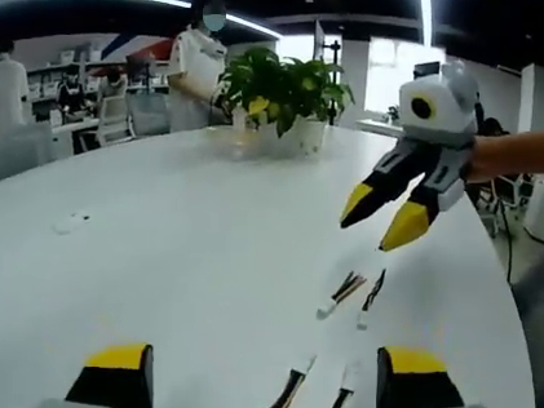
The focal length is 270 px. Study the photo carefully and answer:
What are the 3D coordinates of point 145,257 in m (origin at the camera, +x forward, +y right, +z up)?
(0.282, -0.144, -0.059)

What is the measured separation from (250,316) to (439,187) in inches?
7.79

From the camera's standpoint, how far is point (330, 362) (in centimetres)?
17.3

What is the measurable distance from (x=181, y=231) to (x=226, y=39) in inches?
257.10

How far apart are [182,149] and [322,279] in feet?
2.385

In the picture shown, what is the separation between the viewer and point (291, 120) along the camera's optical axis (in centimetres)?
68.8

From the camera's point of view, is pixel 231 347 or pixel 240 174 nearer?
pixel 231 347

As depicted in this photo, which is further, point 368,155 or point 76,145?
point 76,145

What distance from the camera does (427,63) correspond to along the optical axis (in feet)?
7.638

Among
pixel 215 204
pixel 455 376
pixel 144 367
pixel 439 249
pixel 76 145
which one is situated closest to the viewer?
pixel 144 367

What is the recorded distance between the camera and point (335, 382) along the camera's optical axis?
6.11 inches

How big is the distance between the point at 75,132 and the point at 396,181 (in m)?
3.099

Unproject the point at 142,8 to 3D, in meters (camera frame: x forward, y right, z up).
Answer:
(3.813, -2.454, 3.828)

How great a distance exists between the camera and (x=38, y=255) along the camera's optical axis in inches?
10.01

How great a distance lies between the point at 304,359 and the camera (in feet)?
0.575

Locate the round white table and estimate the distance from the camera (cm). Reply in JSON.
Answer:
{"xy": [52, 289], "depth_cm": 20.5}

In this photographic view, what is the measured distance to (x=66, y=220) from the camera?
0.348 m

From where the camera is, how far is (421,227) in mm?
211
